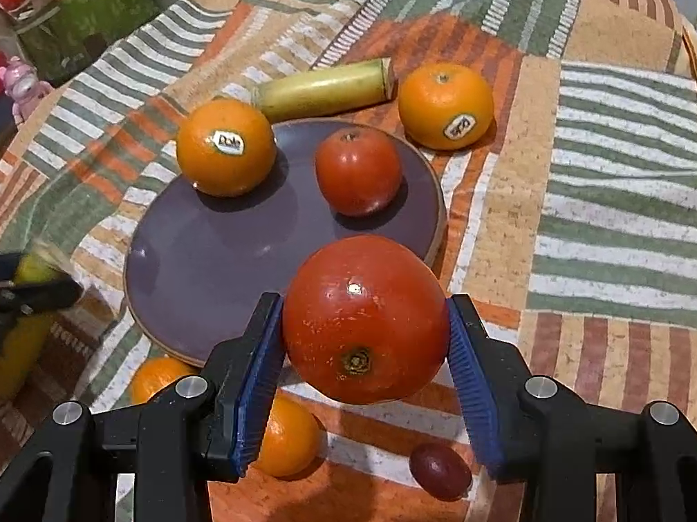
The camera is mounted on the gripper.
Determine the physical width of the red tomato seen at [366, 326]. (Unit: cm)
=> approximately 4.2 cm
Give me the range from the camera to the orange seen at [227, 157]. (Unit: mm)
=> approximately 246 mm
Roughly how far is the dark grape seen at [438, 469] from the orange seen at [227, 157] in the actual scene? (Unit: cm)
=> approximately 20.1 cm
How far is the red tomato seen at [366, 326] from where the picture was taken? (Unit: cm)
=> approximately 9.5 cm
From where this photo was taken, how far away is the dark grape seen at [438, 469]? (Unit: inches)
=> approximately 5.4 in
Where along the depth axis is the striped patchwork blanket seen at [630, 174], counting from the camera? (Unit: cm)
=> approximately 23.2 cm
